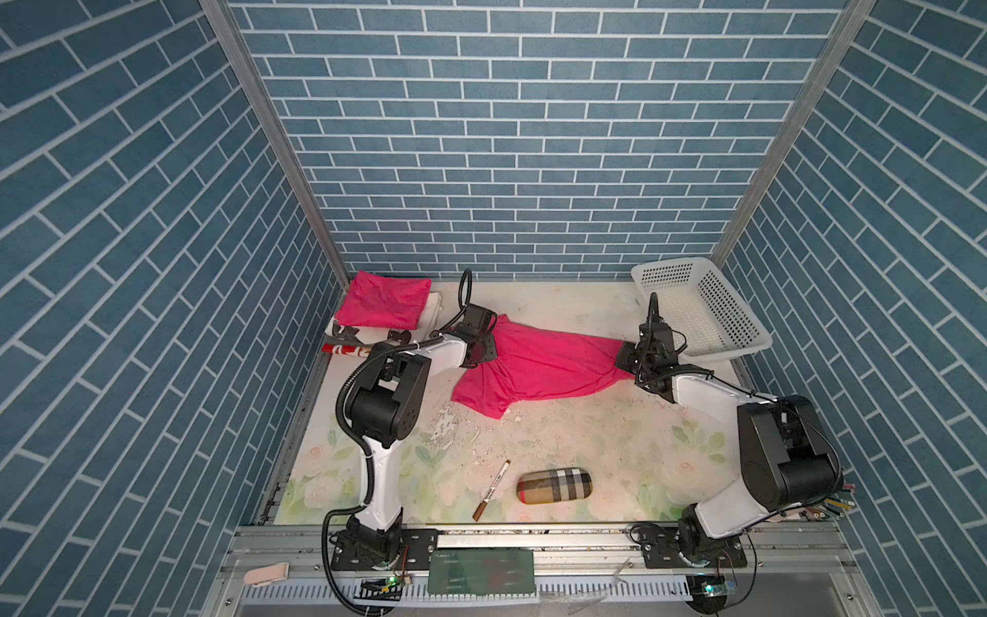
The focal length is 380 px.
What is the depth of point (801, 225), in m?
0.870
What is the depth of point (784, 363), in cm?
92.6
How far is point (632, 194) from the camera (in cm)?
103.3
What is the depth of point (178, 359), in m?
0.639
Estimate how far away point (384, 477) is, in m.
0.594
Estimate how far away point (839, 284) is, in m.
0.772
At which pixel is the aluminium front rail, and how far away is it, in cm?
(263, 566), 70.6 cm
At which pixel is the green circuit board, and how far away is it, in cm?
(451, 572), 70.8 cm
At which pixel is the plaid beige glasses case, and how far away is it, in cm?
(549, 485), 80.1 cm
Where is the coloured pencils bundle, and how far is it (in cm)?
(847, 505), 66.9 cm
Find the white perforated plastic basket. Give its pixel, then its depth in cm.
(707, 312), 114.9 cm
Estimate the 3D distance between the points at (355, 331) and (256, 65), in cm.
62.1
